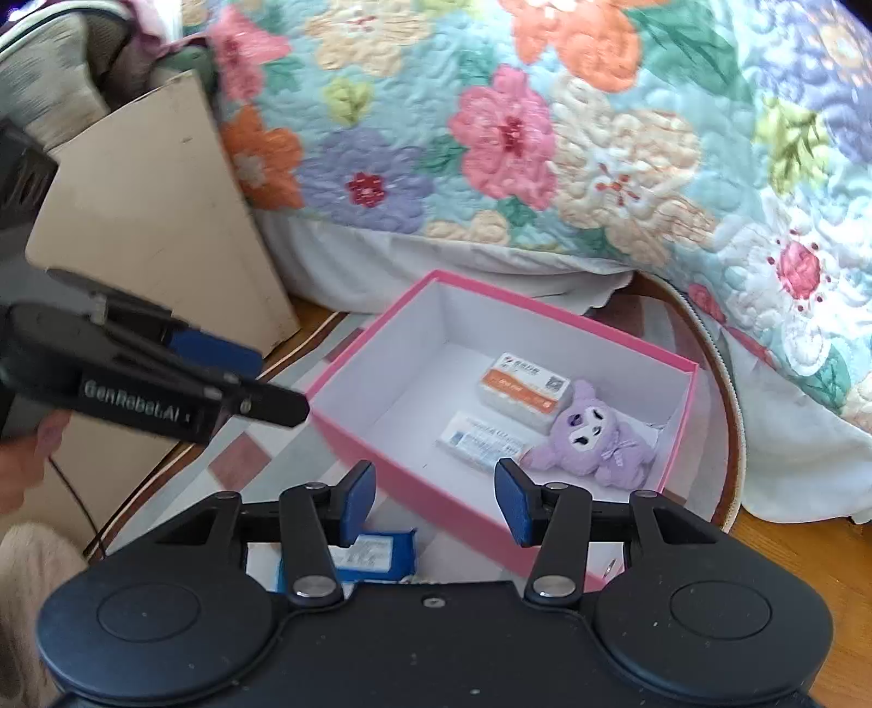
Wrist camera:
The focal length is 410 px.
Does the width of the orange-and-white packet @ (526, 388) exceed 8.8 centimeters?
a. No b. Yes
a. No

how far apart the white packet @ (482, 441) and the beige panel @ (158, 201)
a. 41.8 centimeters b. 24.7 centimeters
a. 41.8 centimeters

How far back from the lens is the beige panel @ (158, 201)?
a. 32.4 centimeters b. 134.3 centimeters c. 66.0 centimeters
a. 32.4 centimeters

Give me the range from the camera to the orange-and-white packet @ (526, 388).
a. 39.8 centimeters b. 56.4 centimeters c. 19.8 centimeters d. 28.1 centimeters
a. 39.8 centimeters

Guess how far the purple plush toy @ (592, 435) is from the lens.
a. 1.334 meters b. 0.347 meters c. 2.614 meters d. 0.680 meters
b. 0.347 meters

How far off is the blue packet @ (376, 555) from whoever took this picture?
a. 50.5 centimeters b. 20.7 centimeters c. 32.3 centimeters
c. 32.3 centimeters

